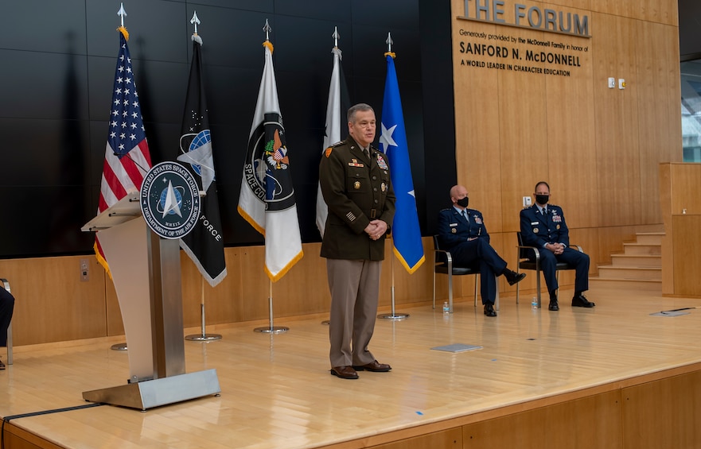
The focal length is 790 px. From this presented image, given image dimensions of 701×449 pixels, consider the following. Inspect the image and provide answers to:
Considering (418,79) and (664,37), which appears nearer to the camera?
(418,79)

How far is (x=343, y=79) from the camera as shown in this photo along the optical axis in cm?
717

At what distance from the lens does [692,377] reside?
173 inches

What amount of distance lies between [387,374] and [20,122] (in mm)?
3441

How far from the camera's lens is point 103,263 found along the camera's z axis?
589 cm

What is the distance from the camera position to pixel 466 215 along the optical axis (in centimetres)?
755

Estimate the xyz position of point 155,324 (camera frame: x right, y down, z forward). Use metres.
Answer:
(-0.91, 0.47, 3.67)

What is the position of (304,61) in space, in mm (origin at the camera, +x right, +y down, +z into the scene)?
(-427, -1505, 7325)

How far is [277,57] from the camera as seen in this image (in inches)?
282

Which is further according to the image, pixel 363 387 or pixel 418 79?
pixel 418 79

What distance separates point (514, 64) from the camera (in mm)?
9111

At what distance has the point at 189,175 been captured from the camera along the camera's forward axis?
144 inches

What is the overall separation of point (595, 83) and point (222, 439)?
809cm

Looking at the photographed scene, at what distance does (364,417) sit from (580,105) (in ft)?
23.9

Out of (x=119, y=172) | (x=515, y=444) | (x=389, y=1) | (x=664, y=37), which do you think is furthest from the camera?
(x=664, y=37)

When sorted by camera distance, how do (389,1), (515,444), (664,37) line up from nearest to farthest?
(515,444) < (389,1) < (664,37)

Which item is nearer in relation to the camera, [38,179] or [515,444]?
[515,444]

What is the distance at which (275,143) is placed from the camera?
654 centimetres

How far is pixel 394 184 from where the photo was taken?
7.18 meters

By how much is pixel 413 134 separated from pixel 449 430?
16.7ft

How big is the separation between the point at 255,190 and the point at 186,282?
3.12 ft

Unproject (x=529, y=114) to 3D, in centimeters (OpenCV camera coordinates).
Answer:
(205, -126, 921)

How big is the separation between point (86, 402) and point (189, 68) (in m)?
3.49
